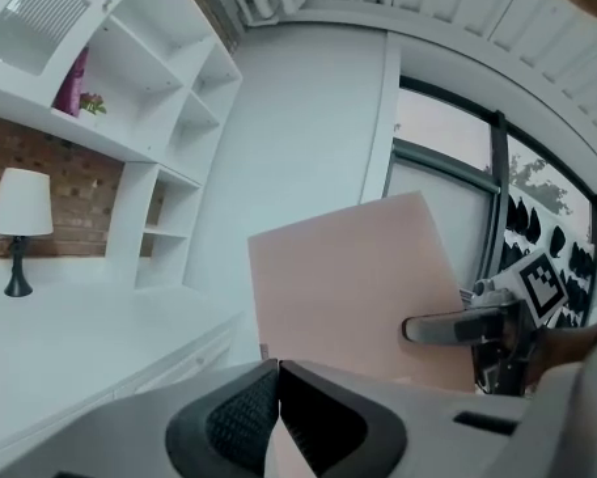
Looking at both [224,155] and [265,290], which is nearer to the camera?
[265,290]

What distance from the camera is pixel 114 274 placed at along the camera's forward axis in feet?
1.922

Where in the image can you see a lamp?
(18, 211)

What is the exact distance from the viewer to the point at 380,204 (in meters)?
0.230

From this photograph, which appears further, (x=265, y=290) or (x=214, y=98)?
(x=214, y=98)

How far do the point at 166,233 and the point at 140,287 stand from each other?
0.250 meters

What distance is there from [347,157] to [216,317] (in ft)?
3.121

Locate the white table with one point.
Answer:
[47,339]

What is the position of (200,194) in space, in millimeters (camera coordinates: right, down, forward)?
(-465, -226, 885)

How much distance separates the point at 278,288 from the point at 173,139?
1.062 metres

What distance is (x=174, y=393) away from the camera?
5.1 cm

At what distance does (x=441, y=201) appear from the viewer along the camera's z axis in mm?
1208

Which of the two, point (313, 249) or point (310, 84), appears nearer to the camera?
point (313, 249)

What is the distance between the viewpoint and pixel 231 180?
3.422 feet

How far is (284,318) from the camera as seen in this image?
21.0 centimetres

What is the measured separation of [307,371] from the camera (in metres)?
0.081

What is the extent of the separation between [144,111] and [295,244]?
90.9 centimetres

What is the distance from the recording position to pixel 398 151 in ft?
3.960

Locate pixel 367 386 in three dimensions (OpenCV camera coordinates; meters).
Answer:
(0.029, 0.057, 0.064)
